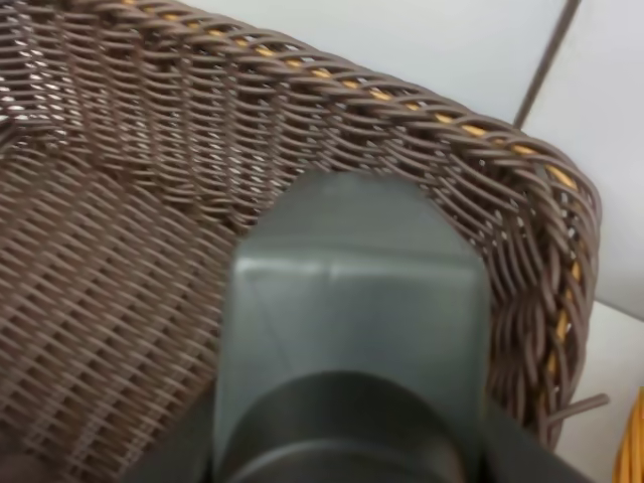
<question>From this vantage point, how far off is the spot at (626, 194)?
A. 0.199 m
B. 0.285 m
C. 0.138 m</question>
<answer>B.</answer>
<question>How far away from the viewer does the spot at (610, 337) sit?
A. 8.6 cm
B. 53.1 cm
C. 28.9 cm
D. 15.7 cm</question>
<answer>C.</answer>
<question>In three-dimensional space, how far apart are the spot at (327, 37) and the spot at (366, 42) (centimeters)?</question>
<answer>2.4 cm</answer>
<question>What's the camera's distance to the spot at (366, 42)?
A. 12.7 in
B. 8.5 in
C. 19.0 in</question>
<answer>A.</answer>
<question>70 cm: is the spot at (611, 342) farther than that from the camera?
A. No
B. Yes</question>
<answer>A.</answer>
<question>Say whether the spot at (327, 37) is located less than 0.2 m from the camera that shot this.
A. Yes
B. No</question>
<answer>B.</answer>
